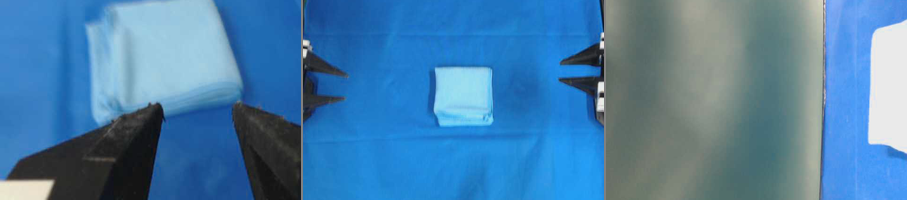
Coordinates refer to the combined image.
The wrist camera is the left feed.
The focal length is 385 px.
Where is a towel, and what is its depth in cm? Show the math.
Pixel: (163, 55)
Opposite edges: (90, 68), (230, 46)
Size in the image = √((230 - 90)² + (68 - 46)²) = 142 px
Actual size ≈ 14.9 cm
Depth = focal length × actual size / size in the image = 385 × 14.9 / 142 = 40.4 cm
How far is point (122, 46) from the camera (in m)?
0.412
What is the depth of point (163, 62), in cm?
39.8
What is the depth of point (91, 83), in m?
0.395
